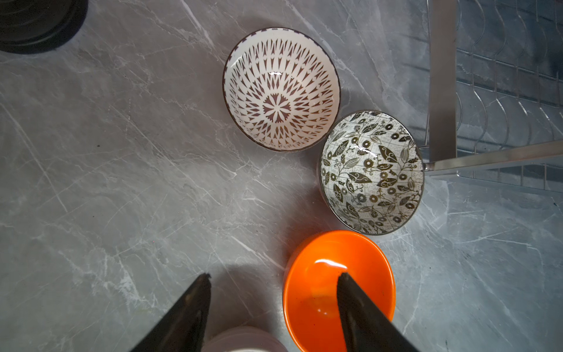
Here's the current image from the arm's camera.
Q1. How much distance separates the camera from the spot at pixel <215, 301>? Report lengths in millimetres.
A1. 213mm

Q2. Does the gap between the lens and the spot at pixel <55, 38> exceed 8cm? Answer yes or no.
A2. Yes

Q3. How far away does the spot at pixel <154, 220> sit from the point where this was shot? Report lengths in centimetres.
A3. 20.9cm

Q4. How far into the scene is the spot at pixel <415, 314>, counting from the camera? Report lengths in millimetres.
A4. 256mm

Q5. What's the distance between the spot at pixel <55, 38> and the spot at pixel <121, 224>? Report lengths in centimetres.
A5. 18.7cm

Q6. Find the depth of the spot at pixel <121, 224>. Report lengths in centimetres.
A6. 20.3cm

